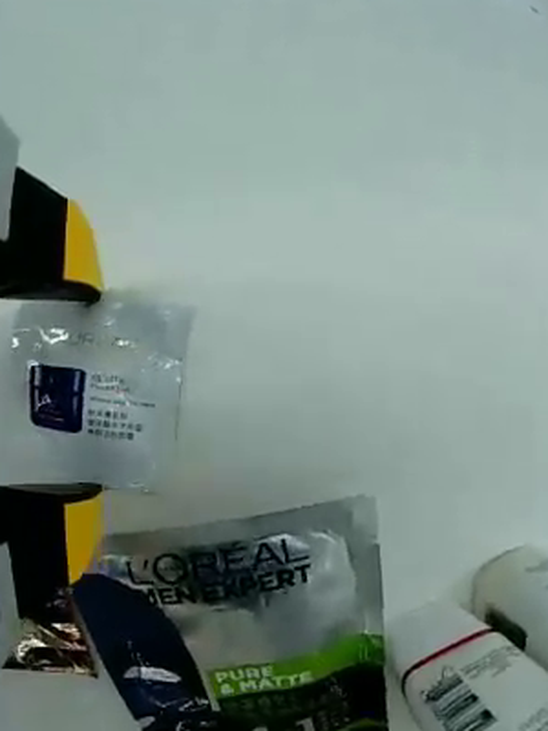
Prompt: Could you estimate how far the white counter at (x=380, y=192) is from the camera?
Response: I'd say 138mm.

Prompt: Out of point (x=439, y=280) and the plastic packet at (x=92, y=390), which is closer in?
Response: It's the plastic packet at (x=92, y=390).

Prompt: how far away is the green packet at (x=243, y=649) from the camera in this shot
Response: Maybe 117mm.

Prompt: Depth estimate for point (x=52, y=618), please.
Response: I'd say 111mm.

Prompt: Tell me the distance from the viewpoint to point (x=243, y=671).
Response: Close to 116mm.

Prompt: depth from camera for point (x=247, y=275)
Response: I'd estimate 130mm.

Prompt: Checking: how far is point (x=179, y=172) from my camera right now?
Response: 129mm from the camera.

